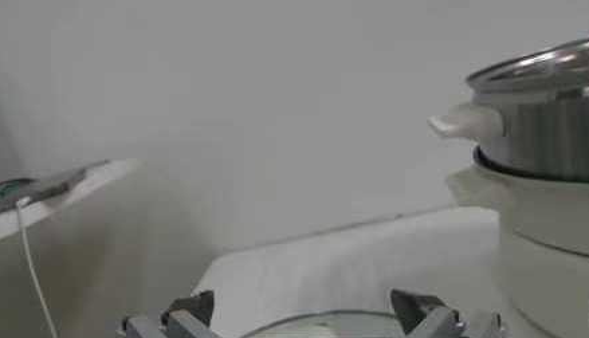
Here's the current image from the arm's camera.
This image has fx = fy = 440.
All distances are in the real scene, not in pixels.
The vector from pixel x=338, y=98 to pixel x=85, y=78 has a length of 0.43 m.
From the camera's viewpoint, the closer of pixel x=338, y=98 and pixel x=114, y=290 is pixel x=338, y=98.
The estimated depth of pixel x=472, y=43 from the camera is 0.67 m.
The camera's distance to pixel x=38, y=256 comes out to 0.83 m.
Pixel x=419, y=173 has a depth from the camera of 0.72 m.
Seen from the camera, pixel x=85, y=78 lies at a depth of 0.74 m.
